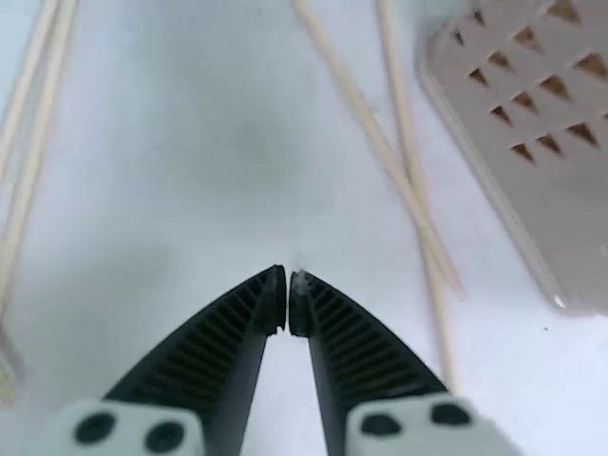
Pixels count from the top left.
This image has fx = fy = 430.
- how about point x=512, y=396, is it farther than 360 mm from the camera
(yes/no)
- No.
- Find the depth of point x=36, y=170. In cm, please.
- Its depth is about 18.3 cm.
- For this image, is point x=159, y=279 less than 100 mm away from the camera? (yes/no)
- No.
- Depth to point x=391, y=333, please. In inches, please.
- I'd estimate 4.0 in.
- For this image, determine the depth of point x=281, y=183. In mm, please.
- It's roughly 189 mm from the lens.
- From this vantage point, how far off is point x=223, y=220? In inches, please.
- Estimated at 7.3 in.
